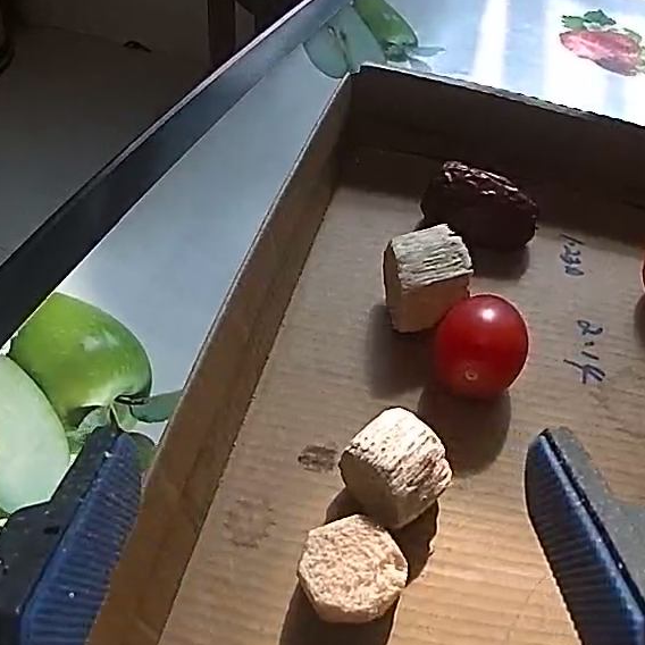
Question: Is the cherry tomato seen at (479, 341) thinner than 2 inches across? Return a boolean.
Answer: true

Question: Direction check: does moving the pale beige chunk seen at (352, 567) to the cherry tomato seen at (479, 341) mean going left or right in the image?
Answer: right

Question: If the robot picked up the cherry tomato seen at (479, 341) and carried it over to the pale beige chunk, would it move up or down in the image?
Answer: down

